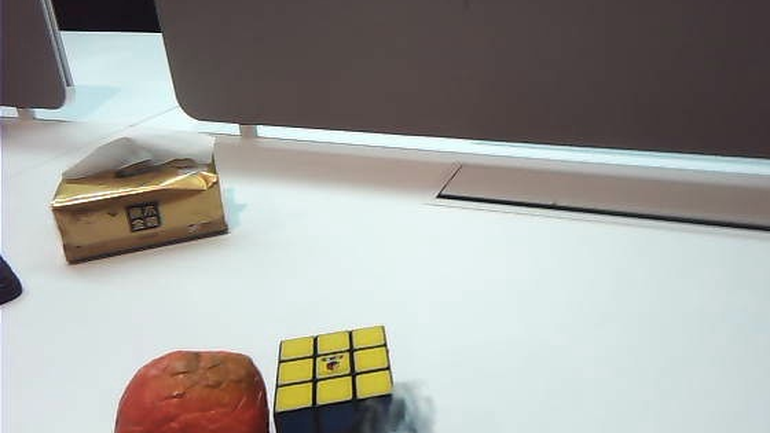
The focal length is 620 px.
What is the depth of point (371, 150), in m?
0.789
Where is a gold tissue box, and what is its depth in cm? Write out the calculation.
Location: (132, 209)
Edges: (129, 167), (145, 246)
Size in pixels = √((145 - 129)² + (246 - 167)²) = 81 px
Physical size ≈ 7.6 cm
Depth = focal length × physical size / size in pixels = 620 × 7.6 / 81 = 58.2 cm
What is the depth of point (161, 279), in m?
0.517
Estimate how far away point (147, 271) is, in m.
0.530
